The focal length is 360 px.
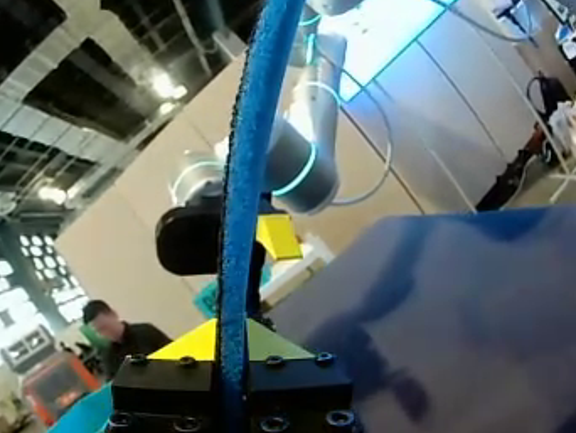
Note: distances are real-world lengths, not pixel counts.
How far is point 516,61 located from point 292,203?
274.8 centimetres

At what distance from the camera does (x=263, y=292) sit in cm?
178.1

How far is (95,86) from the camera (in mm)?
4980

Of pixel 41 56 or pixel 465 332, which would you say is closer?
pixel 465 332

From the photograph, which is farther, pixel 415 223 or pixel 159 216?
pixel 159 216

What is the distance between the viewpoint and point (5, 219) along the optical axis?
19.353 feet

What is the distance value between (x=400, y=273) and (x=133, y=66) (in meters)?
5.499

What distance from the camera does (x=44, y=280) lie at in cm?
588.0

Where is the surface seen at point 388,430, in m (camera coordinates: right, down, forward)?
(0.105, 0.209, 0.295)

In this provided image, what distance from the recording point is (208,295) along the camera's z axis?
1.789 m

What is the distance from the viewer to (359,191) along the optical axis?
87.05 inches

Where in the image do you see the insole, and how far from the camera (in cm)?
(253,159), 6.8 cm

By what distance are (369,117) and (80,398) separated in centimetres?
360.9

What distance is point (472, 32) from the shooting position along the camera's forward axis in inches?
86.02

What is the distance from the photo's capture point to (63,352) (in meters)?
2.962

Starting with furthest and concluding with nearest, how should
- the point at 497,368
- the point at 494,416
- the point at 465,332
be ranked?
the point at 465,332 > the point at 497,368 > the point at 494,416

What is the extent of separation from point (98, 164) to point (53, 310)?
3126mm

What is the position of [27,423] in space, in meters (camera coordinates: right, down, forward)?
(-4.760, 4.249, 4.659)
